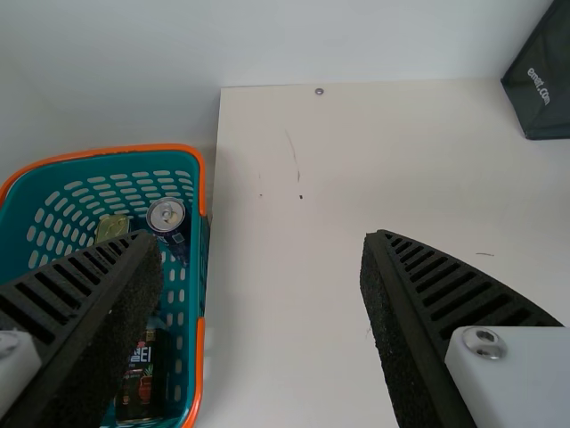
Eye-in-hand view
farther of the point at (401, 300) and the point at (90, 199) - the point at (90, 199)
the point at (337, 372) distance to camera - 398 millimeters
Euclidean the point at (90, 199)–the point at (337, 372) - 453 millimeters
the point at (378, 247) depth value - 109 millimeters
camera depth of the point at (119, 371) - 89 millimeters
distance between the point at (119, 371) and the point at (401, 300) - 74 millimeters
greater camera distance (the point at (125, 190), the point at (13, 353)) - the point at (125, 190)
